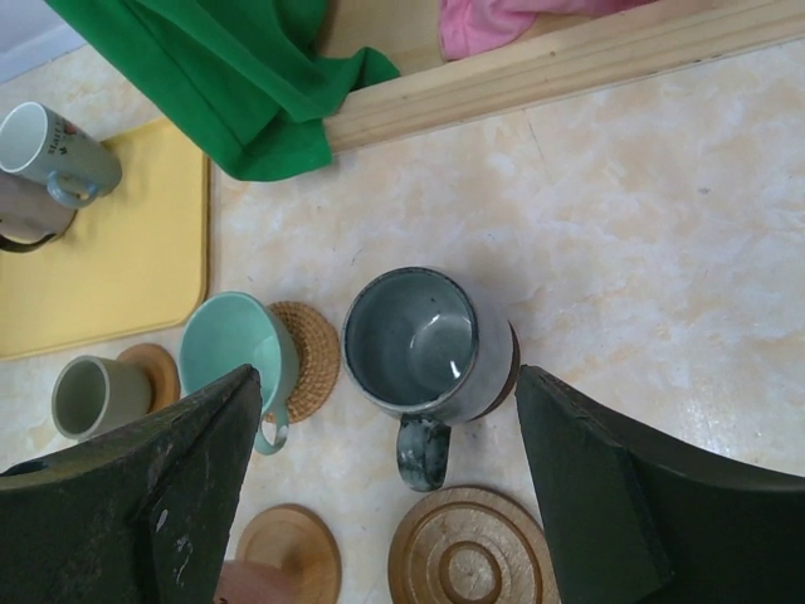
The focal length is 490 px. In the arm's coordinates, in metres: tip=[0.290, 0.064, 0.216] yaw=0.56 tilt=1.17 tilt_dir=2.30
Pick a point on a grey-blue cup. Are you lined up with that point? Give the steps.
Grey-blue cup: at (425, 342)
Spot straight below the gripper: (489, 405)
Gap right in the image ≈ -0.052 m
Gap up in the image ≈ 0.048 m
Image right, in the arm's axes = (cos(yaw), sin(yaw)) = (cos(0.56), sin(0.56)) = (0.847, 0.531)
Image up, in the arm's axes = (-sin(yaw), cos(yaw)) = (-0.531, 0.847)
Move = gap right × image right + gap up × image up = -0.052 × (0.847, 0.531) + 0.048 × (-0.531, 0.847) = (-0.070, 0.013) m
Goal = tip + move = (0.290, 0.064) + (-0.070, 0.013) = (0.220, 0.077) m
Length of the move = √((-0.070)² + 0.013²) = 0.071 m
Lined up (within 0.02 m)? 0.071 ≥ 0.02, so no
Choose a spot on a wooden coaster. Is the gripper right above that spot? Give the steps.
Wooden coaster: at (468, 546)
Spot straight below the gripper: (489, 405)
Gap right in the image ≈ -0.028 m
Gap up in the image ≈ -0.085 m
Image right, in the arm's axes = (cos(yaw), sin(yaw)) = (cos(0.56), sin(0.56)) = (0.847, 0.531)
Image up, in the arm's axes = (-sin(yaw), cos(yaw)) = (-0.531, 0.847)
Move = gap right × image right + gap up × image up = -0.028 × (0.847, 0.531) + (-0.085) × (-0.531, 0.847) = (0.021, -0.087) m
Goal = tip + move = (0.290, 0.064) + (0.021, -0.087) = (0.311, -0.023) m
Length of the move = √(0.021² + (-0.087)²) = 0.089 m
Lined up (within 0.02 m)? 0.089 ≥ 0.02, so no
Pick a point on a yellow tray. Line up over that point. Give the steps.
Yellow tray: at (123, 273)
Spot straight below the gripper: (489, 405)
Gap right in the image ≈ -0.368 m
Gap up in the image ≈ 0.140 m
Image right, in the arm's axes = (cos(yaw), sin(yaw)) = (cos(0.56), sin(0.56)) = (0.847, 0.531)
Image up, in the arm's axes = (-sin(yaw), cos(yaw)) = (-0.531, 0.847)
Move = gap right × image right + gap up × image up = -0.368 × (0.847, 0.531) + 0.140 × (-0.531, 0.847) = (-0.386, -0.077) m
Goal = tip + move = (0.290, 0.064) + (-0.386, -0.077) = (-0.096, -0.013) m
Length of the move = √((-0.386)² + (-0.077)²) = 0.394 m
Lined up before the move (within 0.02 m)? 0.394 ≥ 0.02, so no
